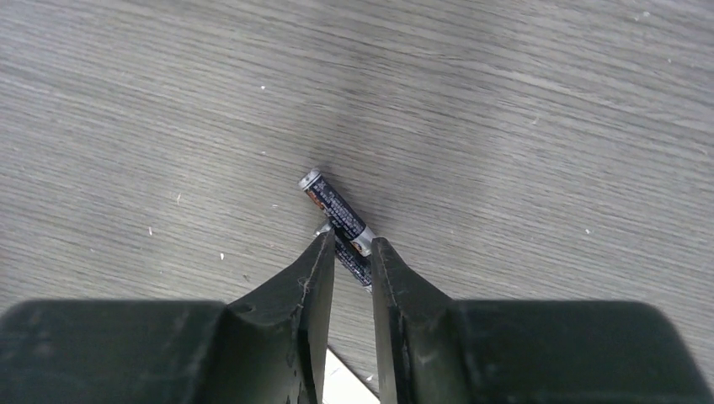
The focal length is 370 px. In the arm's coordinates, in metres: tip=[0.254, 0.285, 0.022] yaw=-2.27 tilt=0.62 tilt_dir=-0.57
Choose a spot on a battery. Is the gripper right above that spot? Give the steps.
Battery: at (328, 199)
Going straight down, the gripper lands at: (352, 239)
Error right in the image ≈ -0.010 m
Error up in the image ≈ 0.018 m
Image right, in the arm's axes = (cos(yaw), sin(yaw)) = (cos(-2.27), sin(-2.27)) = (-0.644, -0.765)
Image up, in the arm's axes = (-sin(yaw), cos(yaw)) = (0.765, -0.644)
Move = error right × image right + error up × image up = -0.010 × (-0.644, -0.765) + 0.018 × (0.765, -0.644) = (0.020, -0.004) m
Target = tip + move = (0.254, 0.285) + (0.020, -0.004) = (0.274, 0.281) m
Distance to move = √(0.020² + (-0.004)²) = 0.02040 m
Lined up (within 0.02 m)? 0.02040 ≥ 0.02, so no
